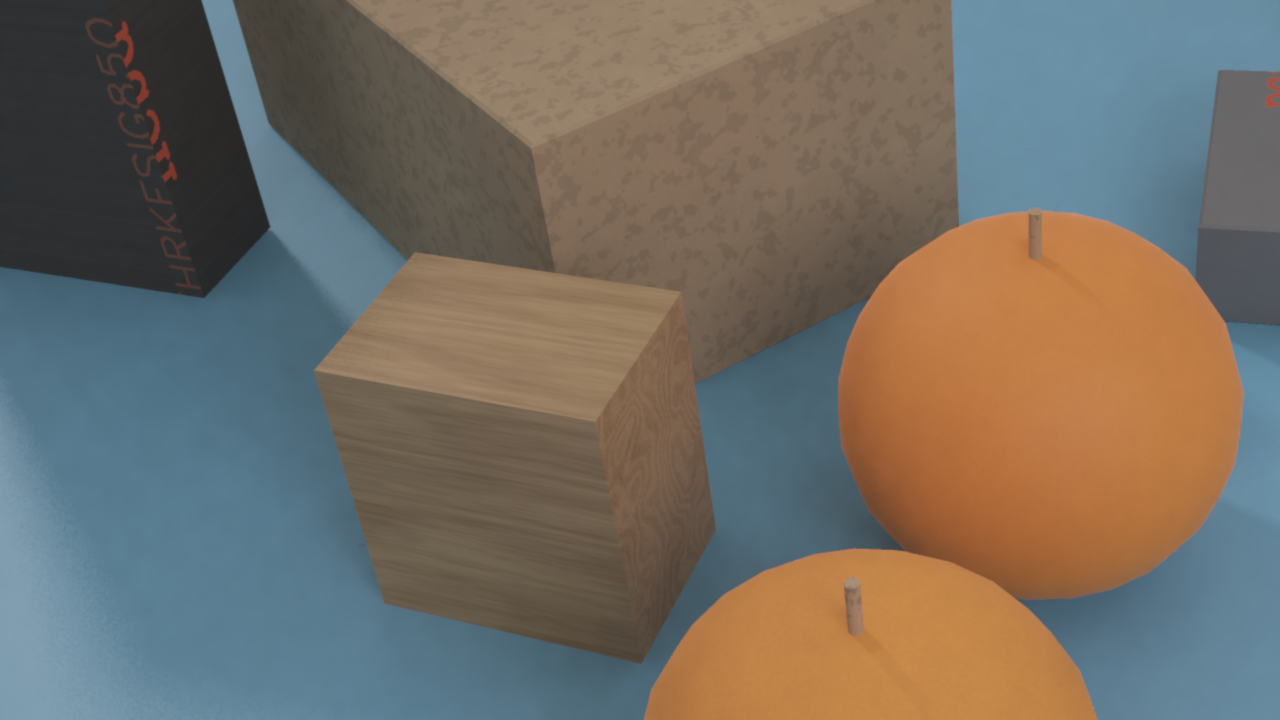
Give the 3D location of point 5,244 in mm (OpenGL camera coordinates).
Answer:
(-181, 33, -535)

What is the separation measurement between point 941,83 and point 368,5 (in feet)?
0.463

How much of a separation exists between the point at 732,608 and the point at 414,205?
0.704ft

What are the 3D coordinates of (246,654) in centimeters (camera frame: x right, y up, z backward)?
(-8.5, -6.4, -40.5)

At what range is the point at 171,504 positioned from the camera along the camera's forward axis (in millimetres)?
449

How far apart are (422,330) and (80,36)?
0.506 feet

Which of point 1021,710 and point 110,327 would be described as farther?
point 110,327

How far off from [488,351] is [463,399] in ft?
0.047

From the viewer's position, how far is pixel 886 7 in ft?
1.418

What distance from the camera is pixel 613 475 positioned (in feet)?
1.180

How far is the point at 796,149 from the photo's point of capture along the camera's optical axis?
438 mm

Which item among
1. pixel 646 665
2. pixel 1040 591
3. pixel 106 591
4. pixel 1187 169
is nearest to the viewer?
pixel 1040 591

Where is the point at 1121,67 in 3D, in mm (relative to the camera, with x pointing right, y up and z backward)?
(141, 86, -549)

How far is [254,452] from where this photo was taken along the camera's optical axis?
460 mm

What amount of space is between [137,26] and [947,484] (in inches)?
9.71

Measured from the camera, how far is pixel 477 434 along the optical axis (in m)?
0.364

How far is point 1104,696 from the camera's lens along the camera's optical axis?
365mm

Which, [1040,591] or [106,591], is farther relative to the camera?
[106,591]

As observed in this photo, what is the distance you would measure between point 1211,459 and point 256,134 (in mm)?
338

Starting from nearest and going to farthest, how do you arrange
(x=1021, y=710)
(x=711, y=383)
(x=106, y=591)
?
(x=1021, y=710)
(x=106, y=591)
(x=711, y=383)

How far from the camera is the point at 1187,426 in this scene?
346 mm

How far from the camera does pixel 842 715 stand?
279 millimetres

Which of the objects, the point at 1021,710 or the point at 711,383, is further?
the point at 711,383
